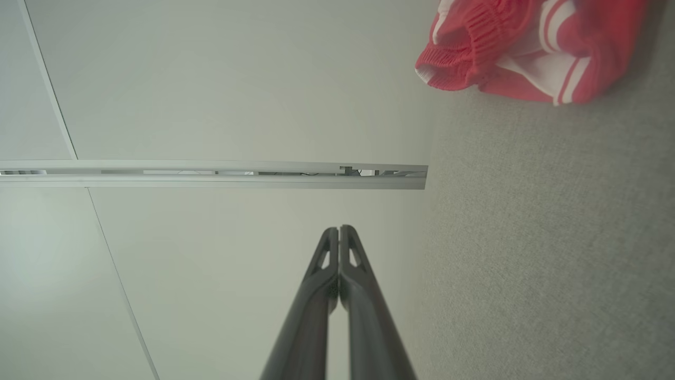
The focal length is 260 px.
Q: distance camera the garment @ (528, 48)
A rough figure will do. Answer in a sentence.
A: Measured from the camera, the garment @ (528, 48) is 162 mm away.
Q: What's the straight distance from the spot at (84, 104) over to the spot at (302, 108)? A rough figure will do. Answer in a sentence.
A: Going straight from the spot at (84, 104) to the spot at (302, 108) covers 487 mm.
